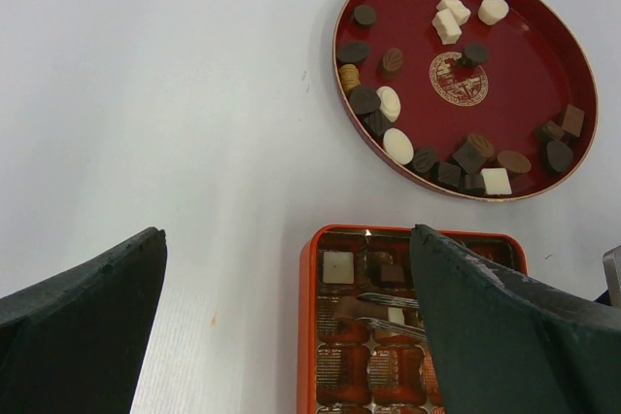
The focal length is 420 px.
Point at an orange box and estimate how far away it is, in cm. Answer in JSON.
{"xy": [341, 346], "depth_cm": 34.3}
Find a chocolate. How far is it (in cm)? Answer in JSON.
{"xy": [353, 53], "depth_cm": 44.1}
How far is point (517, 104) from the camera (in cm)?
46.9
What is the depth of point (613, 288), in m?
0.200
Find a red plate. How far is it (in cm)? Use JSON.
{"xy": [533, 79], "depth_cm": 48.5}
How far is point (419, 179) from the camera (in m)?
0.397
